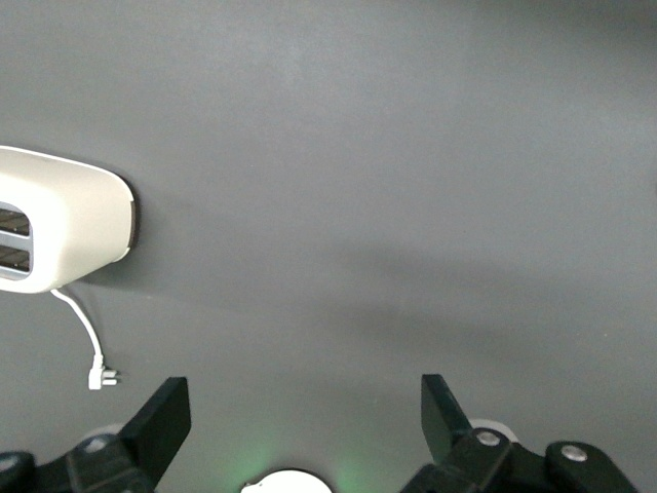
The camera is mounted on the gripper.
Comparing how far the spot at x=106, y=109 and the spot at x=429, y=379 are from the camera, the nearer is the spot at x=429, y=379.
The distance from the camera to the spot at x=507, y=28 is 476 mm.
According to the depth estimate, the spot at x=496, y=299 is 573 mm from the camera.
